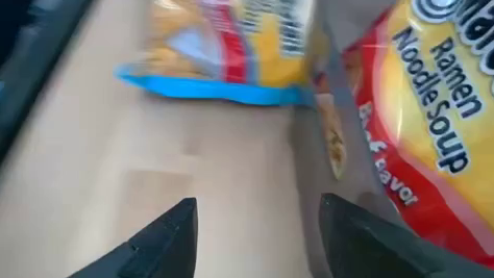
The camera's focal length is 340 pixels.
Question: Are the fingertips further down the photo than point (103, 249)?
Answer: No.

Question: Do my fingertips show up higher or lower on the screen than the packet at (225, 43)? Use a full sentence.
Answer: The fingertips are lower in the image.

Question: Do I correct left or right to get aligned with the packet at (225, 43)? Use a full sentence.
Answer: Relative to my fingers, the packet at (225, 43) is on my left.

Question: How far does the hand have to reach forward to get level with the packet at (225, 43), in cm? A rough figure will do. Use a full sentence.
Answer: In the pointing direction, the distance still to close between the jaws and the packet at (225, 43) is 11cm.

